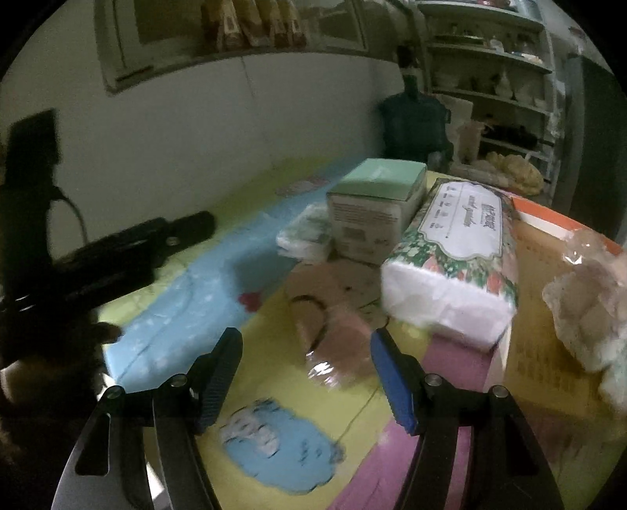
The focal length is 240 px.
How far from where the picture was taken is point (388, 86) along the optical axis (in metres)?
0.781

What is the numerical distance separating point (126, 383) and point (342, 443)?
191mm

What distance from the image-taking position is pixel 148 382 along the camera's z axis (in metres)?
0.154

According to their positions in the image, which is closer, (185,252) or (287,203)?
(185,252)

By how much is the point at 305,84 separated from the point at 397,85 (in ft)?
2.334

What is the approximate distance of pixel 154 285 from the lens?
255 millimetres

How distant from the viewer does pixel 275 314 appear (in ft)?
0.617

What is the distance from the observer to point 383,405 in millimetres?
119

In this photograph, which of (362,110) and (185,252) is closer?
(185,252)

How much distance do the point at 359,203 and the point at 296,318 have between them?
98 mm

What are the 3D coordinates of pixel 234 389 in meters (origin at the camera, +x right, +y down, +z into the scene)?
(-0.051, 0.084, 0.145)

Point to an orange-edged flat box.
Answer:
(549, 275)

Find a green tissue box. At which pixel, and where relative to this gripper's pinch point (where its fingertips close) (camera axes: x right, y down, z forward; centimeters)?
(376, 204), offset (4.7, -8.1, 3.4)

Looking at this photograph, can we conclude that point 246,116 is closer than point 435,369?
No

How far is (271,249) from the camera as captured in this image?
0.254m

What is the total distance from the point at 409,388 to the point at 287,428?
88mm

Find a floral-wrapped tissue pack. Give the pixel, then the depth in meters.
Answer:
[455,267], 0.111 meters

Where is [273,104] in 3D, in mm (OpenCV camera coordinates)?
(-74, -340, 420)

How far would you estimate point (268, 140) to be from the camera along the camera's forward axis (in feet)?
1.459

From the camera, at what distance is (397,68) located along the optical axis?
804 mm

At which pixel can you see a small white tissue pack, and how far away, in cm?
[304, 234], 21.7 cm
